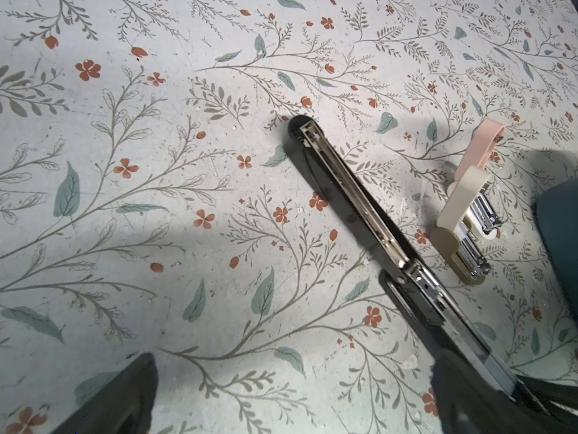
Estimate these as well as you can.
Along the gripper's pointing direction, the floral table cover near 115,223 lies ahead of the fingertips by 9.9 cm.
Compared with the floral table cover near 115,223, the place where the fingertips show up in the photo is lower.
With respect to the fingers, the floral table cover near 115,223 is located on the left.
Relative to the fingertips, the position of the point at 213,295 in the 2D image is higher.
